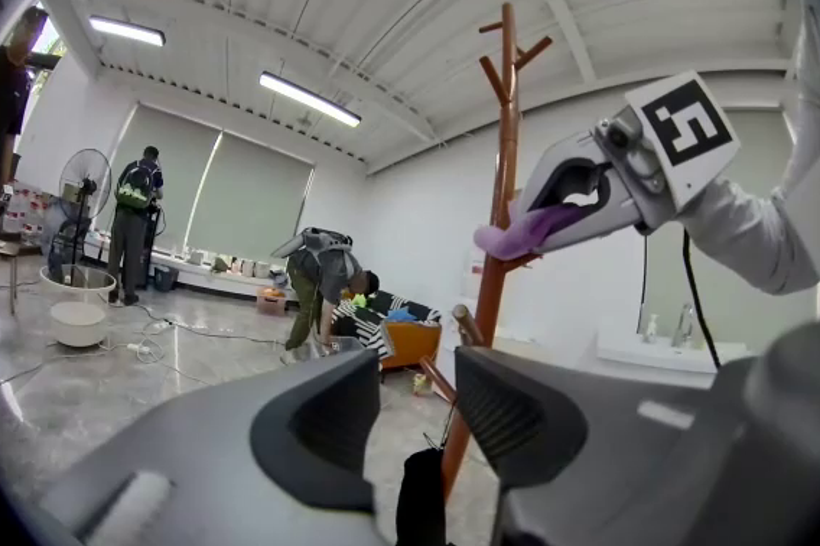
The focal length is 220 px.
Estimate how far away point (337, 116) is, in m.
2.031
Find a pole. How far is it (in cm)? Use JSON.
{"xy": [504, 137], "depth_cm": 31.7}
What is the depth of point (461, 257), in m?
2.089
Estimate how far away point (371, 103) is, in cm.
204.0
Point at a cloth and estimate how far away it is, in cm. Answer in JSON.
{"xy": [529, 230], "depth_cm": 17.2}
